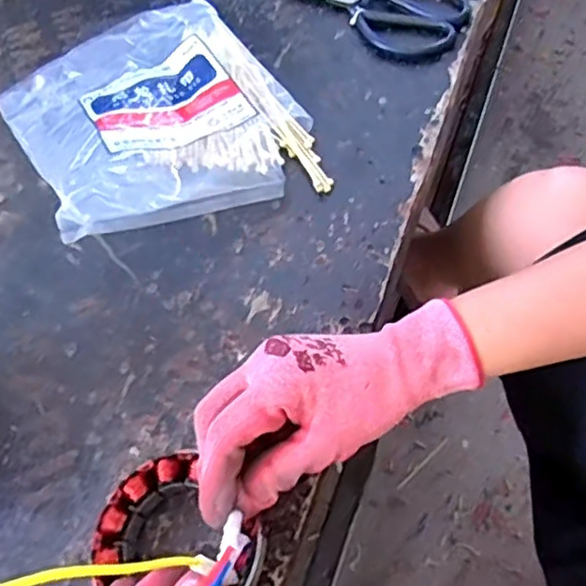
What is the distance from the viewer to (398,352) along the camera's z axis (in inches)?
13.47

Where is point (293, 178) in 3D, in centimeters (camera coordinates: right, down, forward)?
(0.1, -8.8, 47.8)

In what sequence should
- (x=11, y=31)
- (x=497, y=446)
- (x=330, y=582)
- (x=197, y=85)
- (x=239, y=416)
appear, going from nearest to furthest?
(x=239, y=416)
(x=197, y=85)
(x=11, y=31)
(x=330, y=582)
(x=497, y=446)

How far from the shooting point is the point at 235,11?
57.4cm

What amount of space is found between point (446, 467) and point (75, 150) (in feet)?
2.209

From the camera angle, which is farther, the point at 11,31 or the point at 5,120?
the point at 11,31

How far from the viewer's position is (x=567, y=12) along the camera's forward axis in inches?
47.74

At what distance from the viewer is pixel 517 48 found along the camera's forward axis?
1.222 meters

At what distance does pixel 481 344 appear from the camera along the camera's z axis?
339 millimetres

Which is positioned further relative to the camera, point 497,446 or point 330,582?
point 497,446

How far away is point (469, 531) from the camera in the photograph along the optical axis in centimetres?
87.7

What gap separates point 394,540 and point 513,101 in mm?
791

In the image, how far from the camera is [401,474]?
3.001ft

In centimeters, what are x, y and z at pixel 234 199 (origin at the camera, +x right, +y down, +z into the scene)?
(-4.1, -6.7, 44.8)

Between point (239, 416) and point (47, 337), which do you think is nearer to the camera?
point (239, 416)

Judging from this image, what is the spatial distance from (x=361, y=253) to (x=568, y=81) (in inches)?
36.09

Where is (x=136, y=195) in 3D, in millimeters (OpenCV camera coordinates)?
(-103, -66, 423)

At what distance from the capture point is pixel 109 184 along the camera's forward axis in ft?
1.391

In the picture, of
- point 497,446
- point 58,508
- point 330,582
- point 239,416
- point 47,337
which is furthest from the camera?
point 497,446

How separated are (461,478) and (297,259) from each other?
575 mm

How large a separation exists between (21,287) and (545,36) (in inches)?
45.16

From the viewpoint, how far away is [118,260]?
47.1 centimetres

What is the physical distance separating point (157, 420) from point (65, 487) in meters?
0.062
